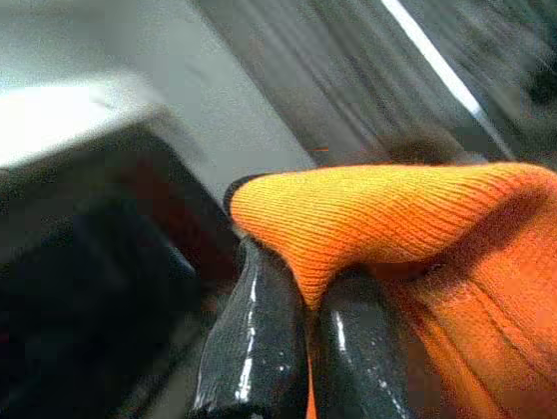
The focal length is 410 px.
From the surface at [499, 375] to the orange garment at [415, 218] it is 1.4 inches.
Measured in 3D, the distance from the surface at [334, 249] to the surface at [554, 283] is 1.6 inches.
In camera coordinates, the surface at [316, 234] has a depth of 2.7 inches.
